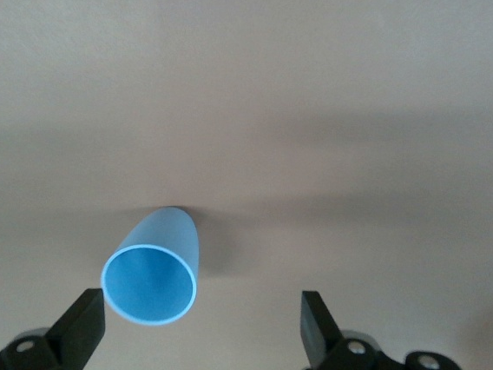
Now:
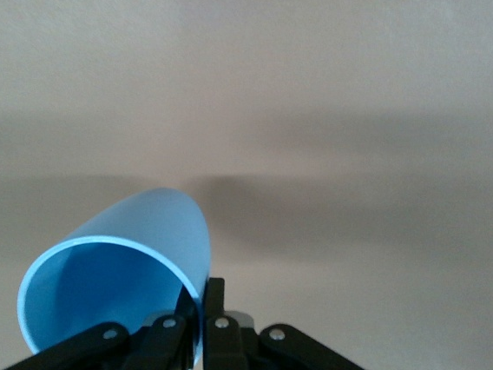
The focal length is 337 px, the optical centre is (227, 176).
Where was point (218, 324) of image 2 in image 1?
on the gripper
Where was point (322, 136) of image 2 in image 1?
[283, 128]
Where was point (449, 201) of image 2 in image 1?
[395, 179]
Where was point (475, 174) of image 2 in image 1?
[415, 154]
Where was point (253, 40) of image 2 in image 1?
[220, 50]
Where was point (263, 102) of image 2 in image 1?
[232, 101]
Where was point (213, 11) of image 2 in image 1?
[186, 28]
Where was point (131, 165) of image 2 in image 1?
[125, 158]
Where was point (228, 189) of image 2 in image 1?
[208, 176]
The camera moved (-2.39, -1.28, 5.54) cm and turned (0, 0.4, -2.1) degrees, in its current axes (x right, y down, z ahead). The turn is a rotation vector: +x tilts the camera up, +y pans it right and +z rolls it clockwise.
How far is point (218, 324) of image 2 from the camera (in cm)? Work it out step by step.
Same point in image 1: it moves with the camera, so can't triangulate
Estimated depth ≈ 11.6 cm
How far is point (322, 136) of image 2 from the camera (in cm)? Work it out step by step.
Same point in image 1: (283, 128)
Lens distortion: small
Without the rotation = (283, 128) rotated by (0, -0.4, 2.1) degrees = (282, 130)
Parallax in x = 282 - 322 = -40 px
Pixels from centre = 282 - 227 = 55 px
Depth = (focal length × move right - pixels from centre × move ahead) / parallax = (337 × (-2.39) - 55 × 5.54) / (-40) = (-805.43 - 304.7) / (-40) = -1110.13 / (-40) = 27.8 cm
